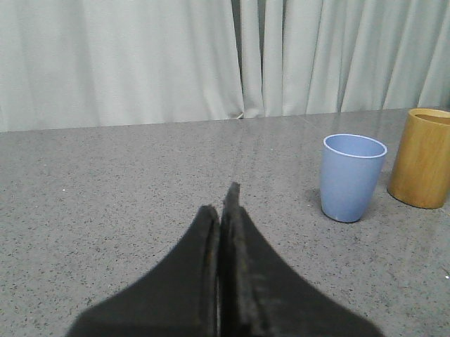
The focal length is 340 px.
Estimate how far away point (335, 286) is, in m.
0.368
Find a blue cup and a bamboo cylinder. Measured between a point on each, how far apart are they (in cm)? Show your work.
Blue cup: pixel (352, 157), depth ≈ 41.8 cm
Bamboo cylinder: pixel (419, 182), depth ≈ 50.0 cm
Gap across the image ≈ 13.1 cm
Depth gap = 50.0 - 41.8 = 8.2 cm
Distance = √(gap across the image² + depth gap²) = √(13.1² + 8.2²) = 15.5 cm
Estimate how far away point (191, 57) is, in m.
0.776
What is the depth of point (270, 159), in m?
0.656
